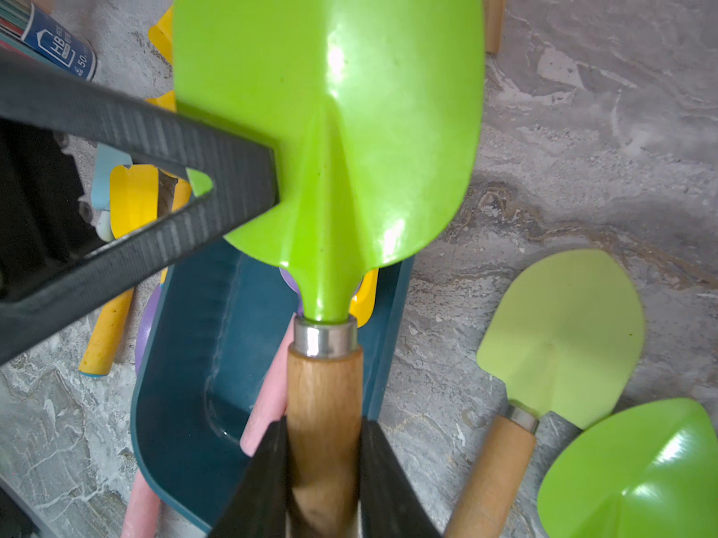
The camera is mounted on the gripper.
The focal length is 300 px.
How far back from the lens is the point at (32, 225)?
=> 0.067m
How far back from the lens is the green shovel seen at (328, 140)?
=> 0.078m
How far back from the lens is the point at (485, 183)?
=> 0.228m
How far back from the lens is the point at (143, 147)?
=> 0.061m
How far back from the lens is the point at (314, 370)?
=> 0.076m
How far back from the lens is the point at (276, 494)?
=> 0.066m
